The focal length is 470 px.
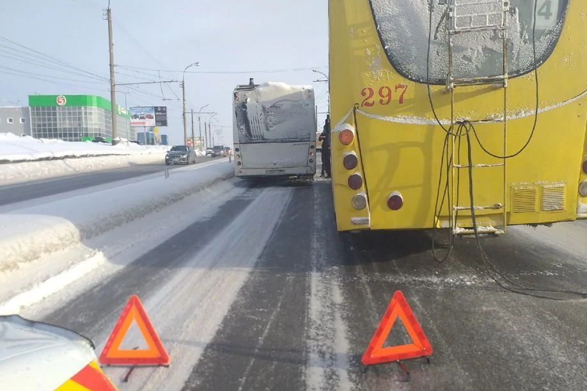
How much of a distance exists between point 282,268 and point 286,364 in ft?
9.09

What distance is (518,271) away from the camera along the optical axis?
5.88 m

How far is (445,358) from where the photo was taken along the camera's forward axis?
355 cm

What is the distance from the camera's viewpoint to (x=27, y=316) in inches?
177

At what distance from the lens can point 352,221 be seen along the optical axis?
5.46m

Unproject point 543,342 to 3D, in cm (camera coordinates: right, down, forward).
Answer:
(203, 119, 381)

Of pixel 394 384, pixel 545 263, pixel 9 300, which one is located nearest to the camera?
pixel 394 384

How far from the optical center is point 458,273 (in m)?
5.84

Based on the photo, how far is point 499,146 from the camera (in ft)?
16.8

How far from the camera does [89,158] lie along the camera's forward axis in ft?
115

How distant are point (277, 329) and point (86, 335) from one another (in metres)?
1.67

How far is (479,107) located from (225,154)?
6989 cm

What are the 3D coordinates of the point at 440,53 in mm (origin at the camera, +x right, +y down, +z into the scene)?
(1620, -1564, 5158)

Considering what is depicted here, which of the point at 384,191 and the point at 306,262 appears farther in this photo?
the point at 306,262

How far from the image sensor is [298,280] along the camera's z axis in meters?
5.73

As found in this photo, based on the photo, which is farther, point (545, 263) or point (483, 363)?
point (545, 263)

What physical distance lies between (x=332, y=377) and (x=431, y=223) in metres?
2.61

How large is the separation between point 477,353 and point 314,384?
135 cm

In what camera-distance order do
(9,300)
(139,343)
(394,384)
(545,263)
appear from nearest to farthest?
(394,384)
(139,343)
(9,300)
(545,263)

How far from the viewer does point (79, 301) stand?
16.4 feet

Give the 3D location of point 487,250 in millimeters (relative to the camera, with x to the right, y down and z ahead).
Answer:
(2886, 813, 6966)

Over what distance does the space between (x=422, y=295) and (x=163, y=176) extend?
53.2 ft

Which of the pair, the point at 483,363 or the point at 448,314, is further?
the point at 448,314
